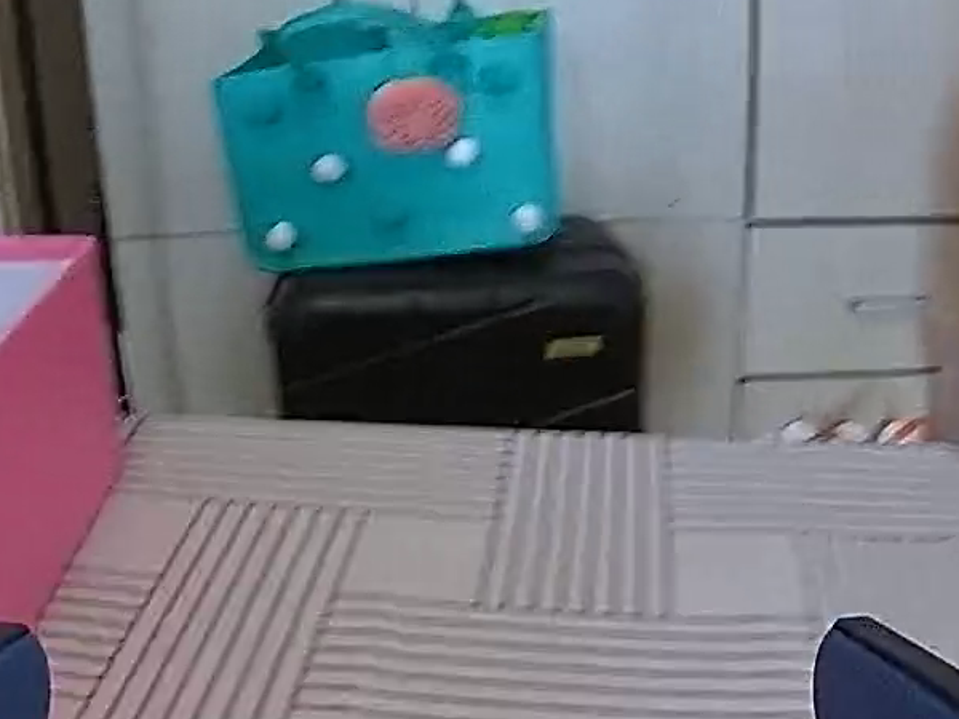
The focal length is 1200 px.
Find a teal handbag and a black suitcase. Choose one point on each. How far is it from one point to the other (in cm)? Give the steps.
Teal handbag: at (378, 133), depth ~ 104.4 cm
Black suitcase: at (537, 334), depth ~ 108.8 cm
Gap in the image plane ~ 22.9 cm
Depth gap = 108.8 - 104.4 = 4.4 cm
Distance = sqrt(gap in the image plane**2 + depth gap**2) = sqrt(22.9**2 + 4.4**2) = 23.3 cm
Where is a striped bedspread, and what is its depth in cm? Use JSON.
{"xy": [413, 695], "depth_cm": 39.5}
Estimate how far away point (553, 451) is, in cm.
54.4
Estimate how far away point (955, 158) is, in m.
1.225
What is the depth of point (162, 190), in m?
1.275
